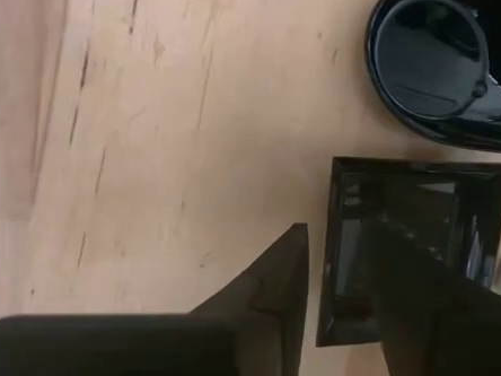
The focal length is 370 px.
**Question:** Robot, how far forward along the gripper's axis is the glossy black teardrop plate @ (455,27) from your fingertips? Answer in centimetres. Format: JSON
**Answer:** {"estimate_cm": 2.2}

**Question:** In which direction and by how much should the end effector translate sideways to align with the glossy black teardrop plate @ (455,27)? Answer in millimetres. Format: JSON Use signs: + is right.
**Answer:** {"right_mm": 35}

